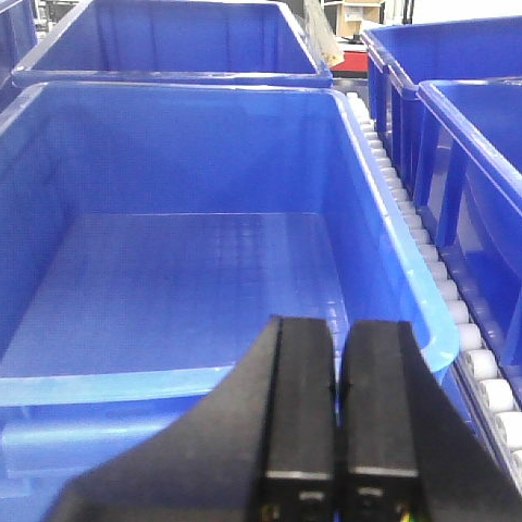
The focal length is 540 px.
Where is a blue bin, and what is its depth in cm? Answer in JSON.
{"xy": [112, 40], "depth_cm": 97.3}
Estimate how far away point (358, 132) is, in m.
0.492
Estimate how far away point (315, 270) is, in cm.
56.1
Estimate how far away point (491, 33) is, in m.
0.911
